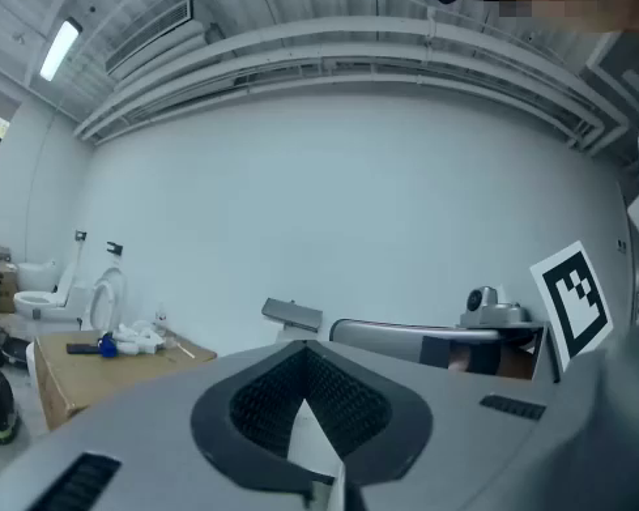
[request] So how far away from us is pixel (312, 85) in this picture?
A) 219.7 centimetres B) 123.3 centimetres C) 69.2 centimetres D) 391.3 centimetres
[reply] B
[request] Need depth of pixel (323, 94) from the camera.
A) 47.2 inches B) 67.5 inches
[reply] A
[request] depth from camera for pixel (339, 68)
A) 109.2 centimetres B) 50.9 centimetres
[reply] A
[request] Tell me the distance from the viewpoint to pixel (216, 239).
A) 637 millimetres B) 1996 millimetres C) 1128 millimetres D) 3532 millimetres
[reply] C
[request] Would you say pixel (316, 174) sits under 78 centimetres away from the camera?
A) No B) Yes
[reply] A
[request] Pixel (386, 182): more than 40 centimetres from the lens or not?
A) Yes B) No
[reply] A
